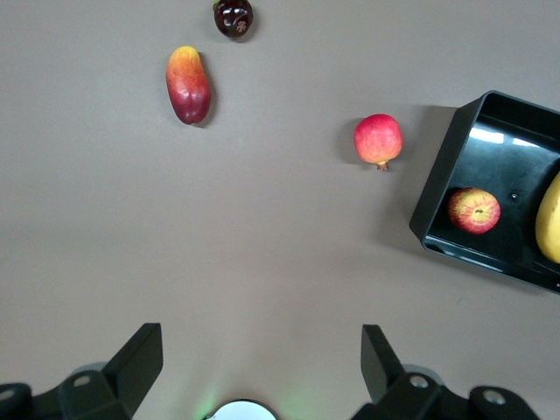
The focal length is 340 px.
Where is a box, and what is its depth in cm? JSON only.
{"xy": [441, 178], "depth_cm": 52.5}
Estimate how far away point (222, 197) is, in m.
0.617
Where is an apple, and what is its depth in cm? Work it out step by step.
Pixel: (474, 211)
Opposite edges: (467, 231), (481, 189)
Size in the image = sqrt((481 - 467)^2 + (231 - 189)^2) = 44 px
True size ≈ 6.8 cm
Depth = focal length * true size / size in the image = 340 * 6.8 / 44 = 52.5 cm
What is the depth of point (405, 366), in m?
0.657
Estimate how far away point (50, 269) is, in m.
0.665
